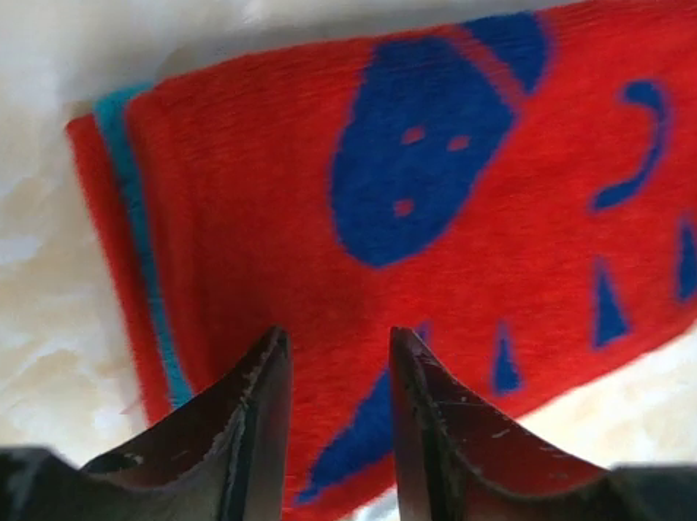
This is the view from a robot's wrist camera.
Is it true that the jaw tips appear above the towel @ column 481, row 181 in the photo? No
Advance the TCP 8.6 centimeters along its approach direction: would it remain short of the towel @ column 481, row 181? No
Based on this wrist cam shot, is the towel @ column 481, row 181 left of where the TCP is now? No
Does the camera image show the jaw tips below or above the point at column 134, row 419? Above
